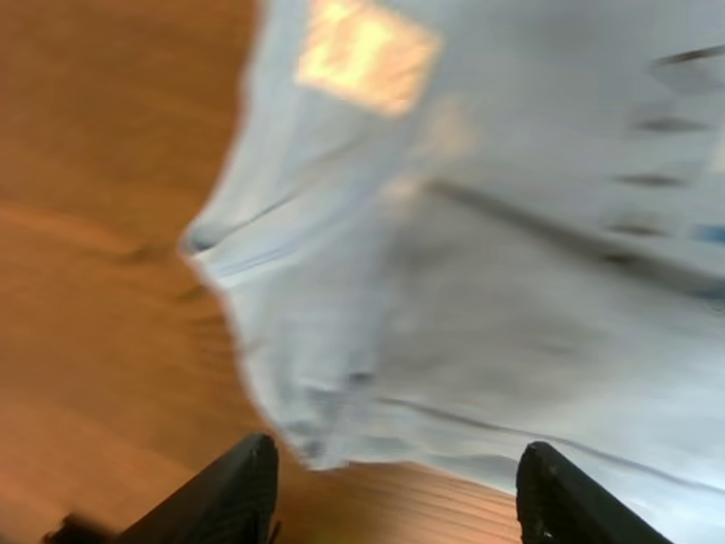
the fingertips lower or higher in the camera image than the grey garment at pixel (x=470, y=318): lower
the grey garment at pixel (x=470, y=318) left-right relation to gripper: right
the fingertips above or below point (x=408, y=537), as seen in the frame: above
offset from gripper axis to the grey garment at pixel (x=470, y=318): right 3 cm; down 2 cm
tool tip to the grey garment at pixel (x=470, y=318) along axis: 9 cm
